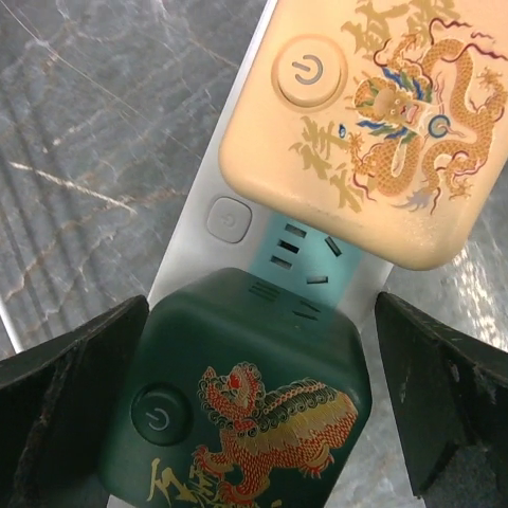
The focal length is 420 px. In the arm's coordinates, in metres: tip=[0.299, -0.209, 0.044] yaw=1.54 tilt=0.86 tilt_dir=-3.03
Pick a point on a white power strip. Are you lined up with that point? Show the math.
White power strip: at (223, 230)
Where the gripper would land if lowered straight down: (261, 307)
Offset right in the image: about -0.013 m
Offset up in the image: about 0.028 m
Image right, in the arm's axes = (cos(yaw), sin(yaw)) = (cos(1.54), sin(1.54)) = (0.031, 1.000)
Image up, in the arm's axes = (-sin(yaw), cos(yaw)) = (-1.000, 0.031)
Move = offset right * image right + offset up * image up = -0.013 * (0.031, 1.000) + 0.028 * (-1.000, 0.031) = (-0.028, -0.012) m
Goal = tip + move = (0.299, -0.209) + (-0.028, -0.012) = (0.271, -0.221) m
Length of the move = sqrt((-0.028)^2 + (-0.012)^2) = 0.030 m
Lined up (within 0.02 m)? 0.030 >= 0.02, so no
